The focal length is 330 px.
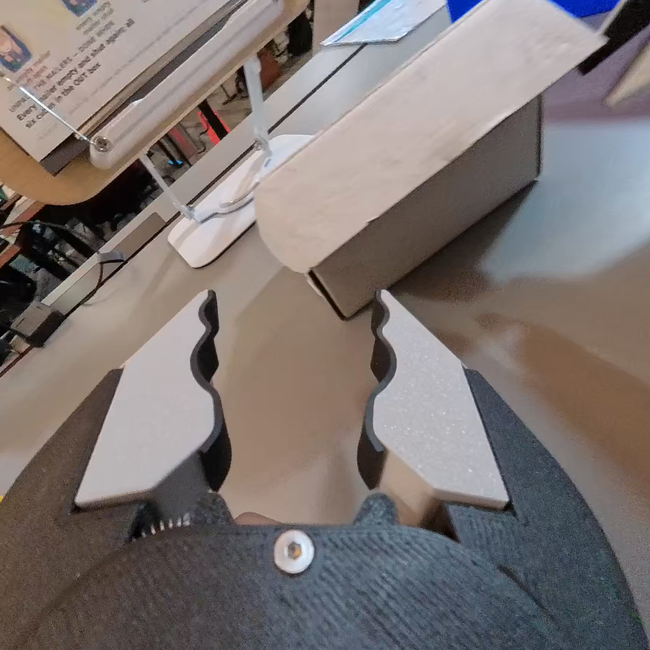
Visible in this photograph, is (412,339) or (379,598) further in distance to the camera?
(412,339)

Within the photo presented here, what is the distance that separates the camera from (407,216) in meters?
0.180

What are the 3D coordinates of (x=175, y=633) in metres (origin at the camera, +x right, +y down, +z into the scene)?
(-0.019, 0.039, 0.041)

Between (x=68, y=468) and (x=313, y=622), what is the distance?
54 millimetres

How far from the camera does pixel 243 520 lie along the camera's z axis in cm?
17.1

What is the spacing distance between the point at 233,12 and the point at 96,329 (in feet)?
1.188

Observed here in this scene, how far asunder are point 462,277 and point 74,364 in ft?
1.369

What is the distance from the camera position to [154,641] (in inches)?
1.57

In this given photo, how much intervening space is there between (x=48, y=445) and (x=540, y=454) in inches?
4.08

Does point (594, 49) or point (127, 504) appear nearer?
point (127, 504)

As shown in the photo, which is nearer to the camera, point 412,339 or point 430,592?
point 430,592

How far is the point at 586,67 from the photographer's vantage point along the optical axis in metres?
0.163

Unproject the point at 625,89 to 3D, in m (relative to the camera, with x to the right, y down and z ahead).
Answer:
(0.114, -0.090, 0.137)

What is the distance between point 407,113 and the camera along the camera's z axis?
15.3 cm

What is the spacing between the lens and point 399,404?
82mm

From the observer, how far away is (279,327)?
0.811 feet

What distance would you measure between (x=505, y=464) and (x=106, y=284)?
55.0 centimetres

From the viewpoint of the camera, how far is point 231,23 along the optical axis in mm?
261

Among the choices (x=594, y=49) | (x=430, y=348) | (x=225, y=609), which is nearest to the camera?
(x=225, y=609)

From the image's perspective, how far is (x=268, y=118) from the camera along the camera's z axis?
573 millimetres

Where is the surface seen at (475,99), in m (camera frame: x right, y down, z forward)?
(0.064, -0.097, 0.149)

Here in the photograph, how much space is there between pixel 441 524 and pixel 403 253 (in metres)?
0.159

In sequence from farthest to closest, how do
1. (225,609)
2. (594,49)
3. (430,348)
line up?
(594,49), (430,348), (225,609)
